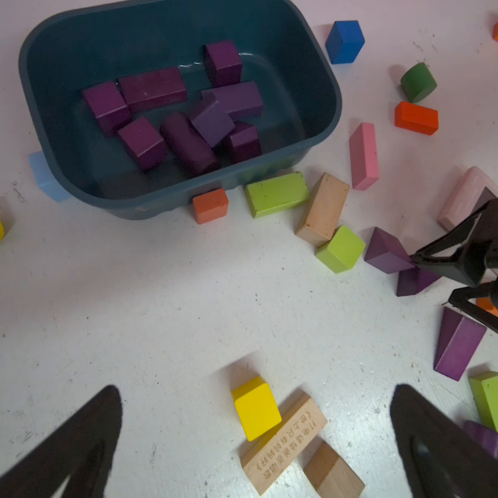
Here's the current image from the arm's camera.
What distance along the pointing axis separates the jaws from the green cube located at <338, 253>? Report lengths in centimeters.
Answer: Around 16.1 cm to go.
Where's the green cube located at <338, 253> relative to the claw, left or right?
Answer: My answer: right.
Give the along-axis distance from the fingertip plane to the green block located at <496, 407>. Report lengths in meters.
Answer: About 0.107 m along the axis.
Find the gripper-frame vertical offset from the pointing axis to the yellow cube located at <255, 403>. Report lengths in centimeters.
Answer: Shift 10.9 cm down.
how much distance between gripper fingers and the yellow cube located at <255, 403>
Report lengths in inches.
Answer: Approximately 5.2 in.
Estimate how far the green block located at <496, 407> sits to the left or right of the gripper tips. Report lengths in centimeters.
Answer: That's 22.8 cm right.
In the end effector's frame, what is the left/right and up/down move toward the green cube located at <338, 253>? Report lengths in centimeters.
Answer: It's 7.6 cm right and 3.3 cm down in the gripper's frame.
